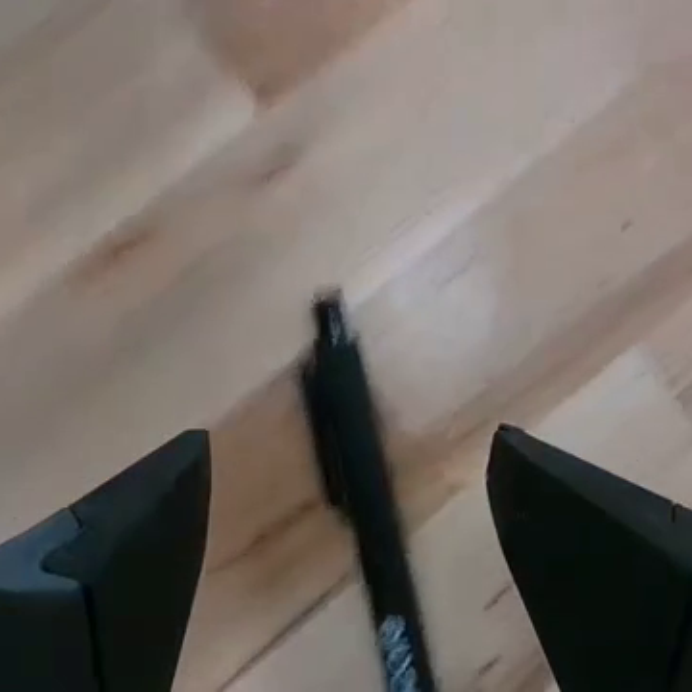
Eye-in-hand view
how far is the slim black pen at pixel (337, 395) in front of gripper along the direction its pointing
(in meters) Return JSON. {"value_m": 0.017}
